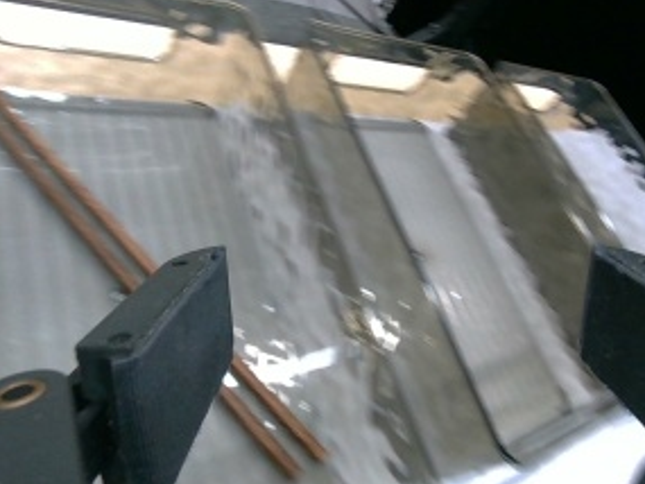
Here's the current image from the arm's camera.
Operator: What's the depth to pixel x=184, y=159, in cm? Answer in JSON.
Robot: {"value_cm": 29.7}
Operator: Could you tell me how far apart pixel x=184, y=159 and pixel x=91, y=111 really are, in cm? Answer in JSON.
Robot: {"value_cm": 5.5}
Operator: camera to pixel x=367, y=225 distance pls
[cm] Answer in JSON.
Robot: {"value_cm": 25.4}
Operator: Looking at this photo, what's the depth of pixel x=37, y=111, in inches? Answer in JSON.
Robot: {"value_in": 10.8}
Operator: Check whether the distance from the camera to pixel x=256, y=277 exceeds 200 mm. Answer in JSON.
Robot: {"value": true}
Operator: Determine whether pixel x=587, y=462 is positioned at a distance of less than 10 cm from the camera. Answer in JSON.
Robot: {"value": false}
